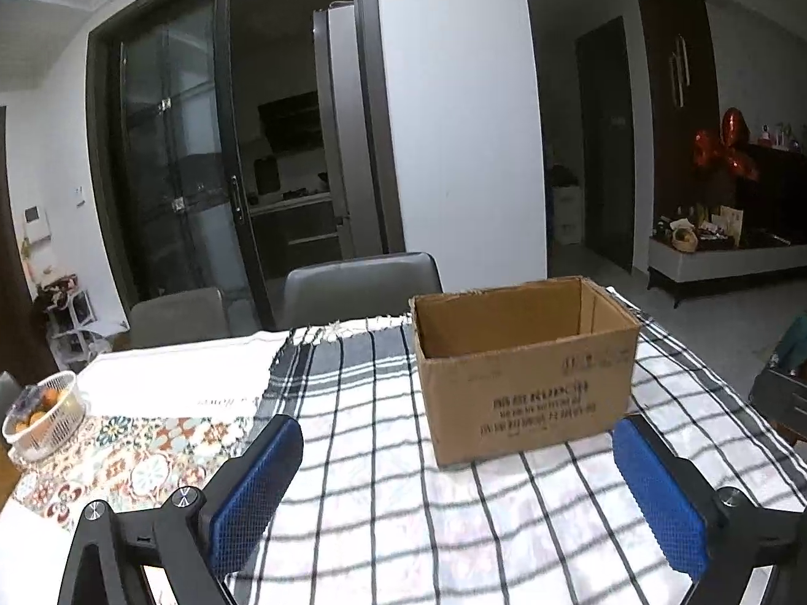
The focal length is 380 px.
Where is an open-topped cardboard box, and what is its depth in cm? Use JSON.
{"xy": [523, 377], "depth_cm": 36.2}
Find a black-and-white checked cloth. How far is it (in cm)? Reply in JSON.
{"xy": [400, 537], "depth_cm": 32.3}
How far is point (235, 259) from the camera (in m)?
1.552
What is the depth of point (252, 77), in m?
2.764
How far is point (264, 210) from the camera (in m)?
3.155
